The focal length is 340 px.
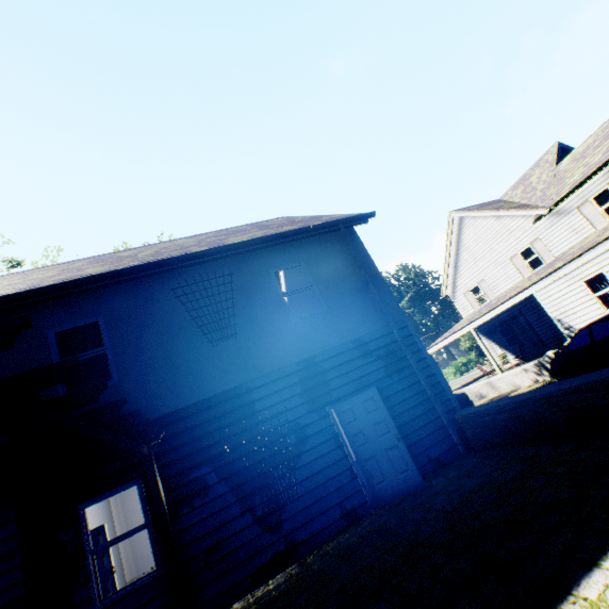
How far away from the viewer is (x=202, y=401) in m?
7.44

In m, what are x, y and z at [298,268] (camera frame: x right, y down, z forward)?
(-0.25, -1.61, 15.13)

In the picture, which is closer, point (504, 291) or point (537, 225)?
point (537, 225)

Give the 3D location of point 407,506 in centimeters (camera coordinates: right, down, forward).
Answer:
(195, 380, 653)

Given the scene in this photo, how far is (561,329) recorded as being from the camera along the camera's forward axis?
50.2 ft

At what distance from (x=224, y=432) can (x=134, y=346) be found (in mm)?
2716

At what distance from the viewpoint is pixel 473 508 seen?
504cm

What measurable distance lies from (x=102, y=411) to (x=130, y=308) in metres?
4.44

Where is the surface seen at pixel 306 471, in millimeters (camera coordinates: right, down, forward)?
(43, 3469, 7272)

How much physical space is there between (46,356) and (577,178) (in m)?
23.3

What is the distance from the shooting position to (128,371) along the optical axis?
7.40 meters

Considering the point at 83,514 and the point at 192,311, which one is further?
the point at 192,311

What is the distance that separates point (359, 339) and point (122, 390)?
216 inches

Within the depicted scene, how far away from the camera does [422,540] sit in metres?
4.88

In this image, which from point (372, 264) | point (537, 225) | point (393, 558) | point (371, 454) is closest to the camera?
point (393, 558)

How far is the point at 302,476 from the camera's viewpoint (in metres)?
7.22

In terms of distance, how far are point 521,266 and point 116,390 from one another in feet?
75.5

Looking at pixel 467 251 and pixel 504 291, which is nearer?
pixel 504 291

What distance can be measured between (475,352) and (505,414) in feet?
128

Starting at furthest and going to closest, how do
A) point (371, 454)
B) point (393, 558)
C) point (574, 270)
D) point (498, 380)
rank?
point (498, 380)
point (574, 270)
point (371, 454)
point (393, 558)

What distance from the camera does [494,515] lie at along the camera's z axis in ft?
14.8

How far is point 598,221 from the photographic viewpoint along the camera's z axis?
16.8 metres

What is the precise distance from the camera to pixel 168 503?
21.6ft
